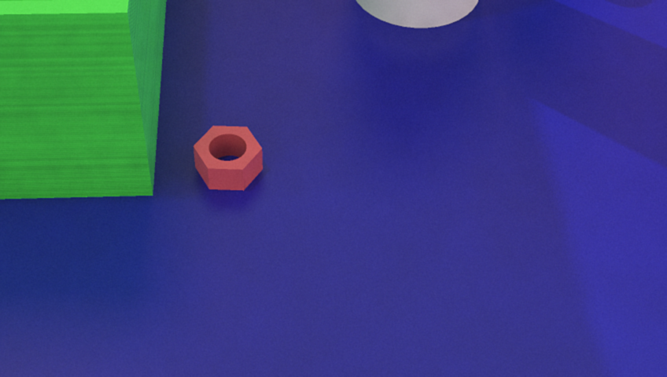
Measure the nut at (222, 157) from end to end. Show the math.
Actual span ≈ 2.2 cm
Edges: (194, 157), (261, 157)
Apparent span = 261 − 194 = 67 px
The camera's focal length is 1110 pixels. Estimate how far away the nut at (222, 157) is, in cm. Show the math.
Distance = focal length × actual span ÷ apparent span = 1110 × 2.2 ÷ 67 = 36.4 cm
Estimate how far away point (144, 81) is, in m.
0.34
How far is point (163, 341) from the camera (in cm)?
31.9
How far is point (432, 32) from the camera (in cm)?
41.5
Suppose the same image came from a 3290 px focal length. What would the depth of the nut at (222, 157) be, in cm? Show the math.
Distance = focal length × actual span ÷ apparent span = 3290 × 2.2 ÷ 67 = 108.0 cm
